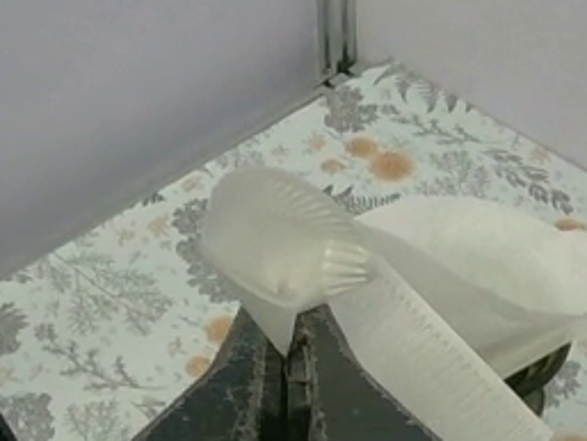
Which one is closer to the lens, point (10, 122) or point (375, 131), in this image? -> point (10, 122)
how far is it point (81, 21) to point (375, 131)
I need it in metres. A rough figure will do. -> 0.30 metres
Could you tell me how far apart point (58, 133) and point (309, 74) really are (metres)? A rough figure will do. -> 0.32 metres
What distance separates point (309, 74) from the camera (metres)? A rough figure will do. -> 1.01 metres
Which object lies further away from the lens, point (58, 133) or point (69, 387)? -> point (58, 133)
